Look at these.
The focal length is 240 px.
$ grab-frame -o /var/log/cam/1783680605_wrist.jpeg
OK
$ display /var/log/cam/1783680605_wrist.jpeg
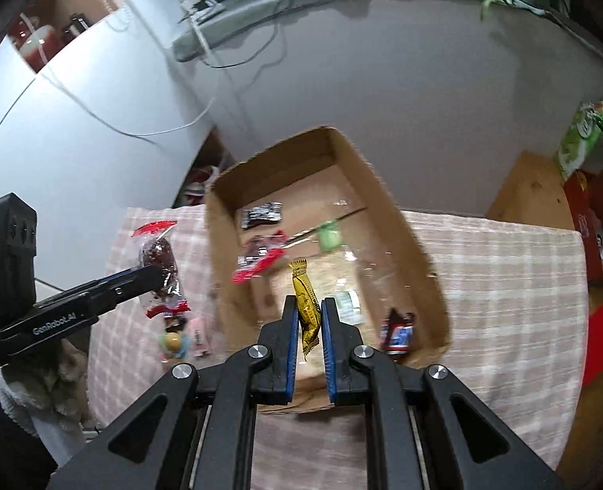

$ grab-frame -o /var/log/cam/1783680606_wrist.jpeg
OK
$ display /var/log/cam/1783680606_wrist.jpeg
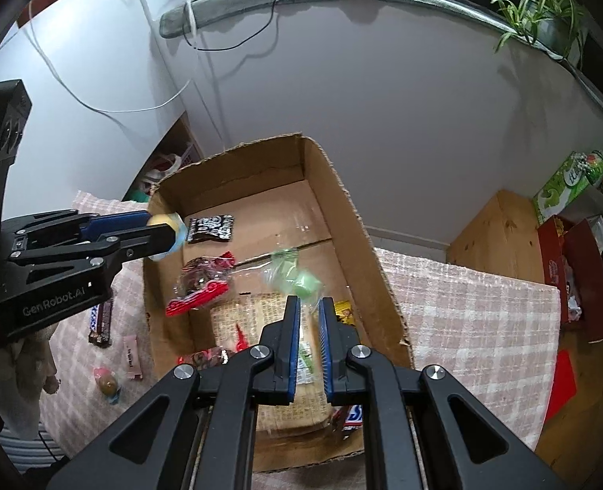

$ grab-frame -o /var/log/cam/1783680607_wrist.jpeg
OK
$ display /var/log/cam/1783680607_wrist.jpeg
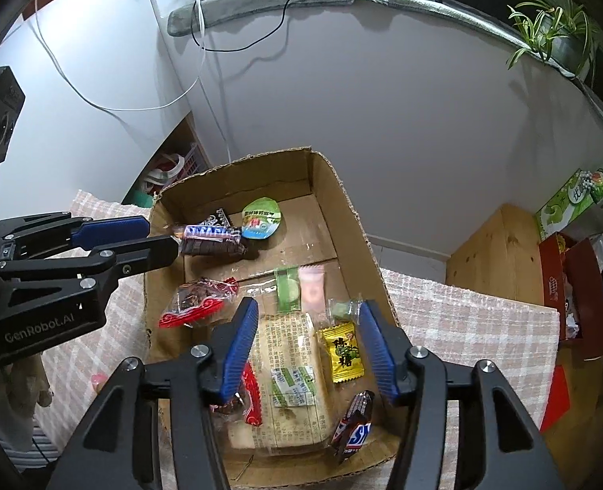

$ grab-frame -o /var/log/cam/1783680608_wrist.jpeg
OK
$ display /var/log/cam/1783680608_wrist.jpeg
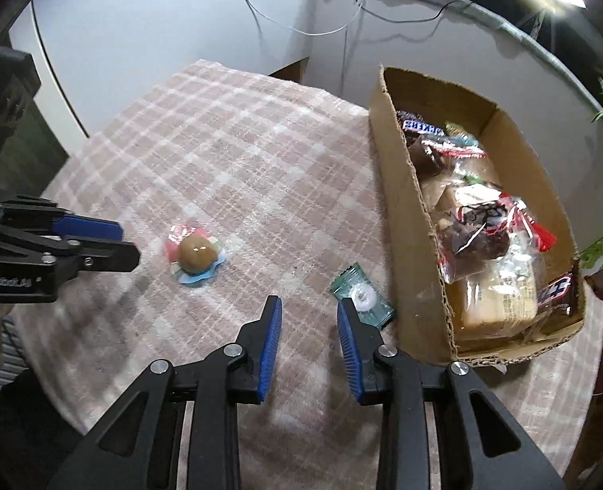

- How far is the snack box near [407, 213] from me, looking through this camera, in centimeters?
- 13.2 cm
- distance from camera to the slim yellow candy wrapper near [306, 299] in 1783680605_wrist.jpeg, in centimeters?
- 11.5 cm
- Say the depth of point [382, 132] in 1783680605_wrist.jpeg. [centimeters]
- 60.1 cm
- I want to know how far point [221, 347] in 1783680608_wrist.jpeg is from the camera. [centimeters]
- 7.8 cm
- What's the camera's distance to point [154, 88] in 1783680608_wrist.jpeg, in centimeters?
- 26.4 cm
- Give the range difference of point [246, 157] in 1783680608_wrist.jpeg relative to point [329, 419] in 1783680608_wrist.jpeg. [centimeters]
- 8.3 cm
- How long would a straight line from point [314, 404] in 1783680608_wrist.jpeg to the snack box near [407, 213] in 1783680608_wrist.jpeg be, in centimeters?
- 12.5 cm
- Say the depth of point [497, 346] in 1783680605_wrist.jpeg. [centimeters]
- 16.5 cm
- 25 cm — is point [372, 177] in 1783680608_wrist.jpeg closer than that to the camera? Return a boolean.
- true
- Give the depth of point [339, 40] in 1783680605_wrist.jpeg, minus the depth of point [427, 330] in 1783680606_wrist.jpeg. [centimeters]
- 18.8 cm
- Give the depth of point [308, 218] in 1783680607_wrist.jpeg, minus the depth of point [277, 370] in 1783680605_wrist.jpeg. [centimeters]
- 17.2 cm
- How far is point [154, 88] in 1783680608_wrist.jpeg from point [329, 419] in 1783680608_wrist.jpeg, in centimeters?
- 44.3 cm
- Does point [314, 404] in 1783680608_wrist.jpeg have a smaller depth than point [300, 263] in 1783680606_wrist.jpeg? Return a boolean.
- true
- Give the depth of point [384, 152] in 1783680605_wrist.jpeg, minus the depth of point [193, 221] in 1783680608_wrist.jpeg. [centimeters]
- 50.1 cm
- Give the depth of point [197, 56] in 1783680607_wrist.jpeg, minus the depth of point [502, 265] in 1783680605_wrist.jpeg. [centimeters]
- 22.5 cm
